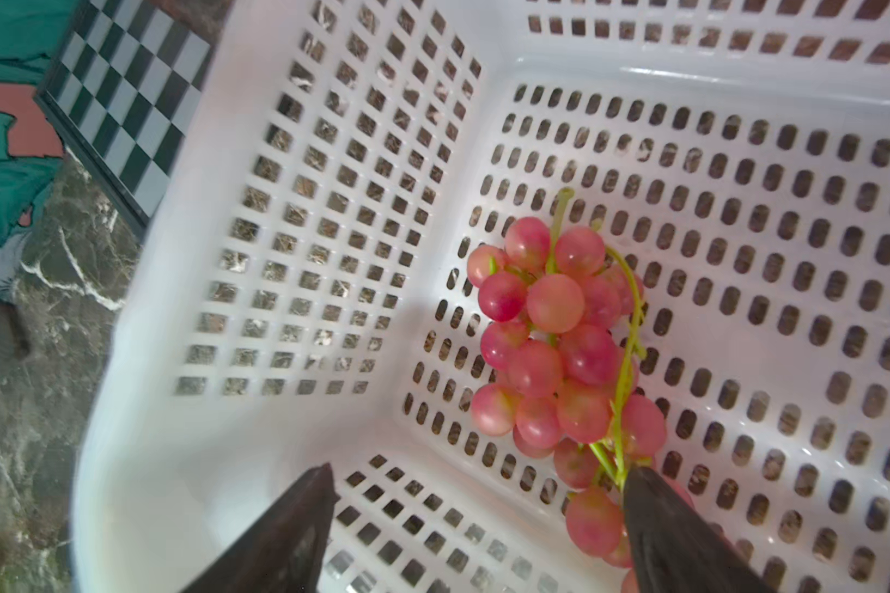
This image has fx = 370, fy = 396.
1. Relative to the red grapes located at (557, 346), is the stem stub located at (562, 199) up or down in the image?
Up
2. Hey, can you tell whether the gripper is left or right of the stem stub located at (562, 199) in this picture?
Left
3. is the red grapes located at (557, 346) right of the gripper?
Yes
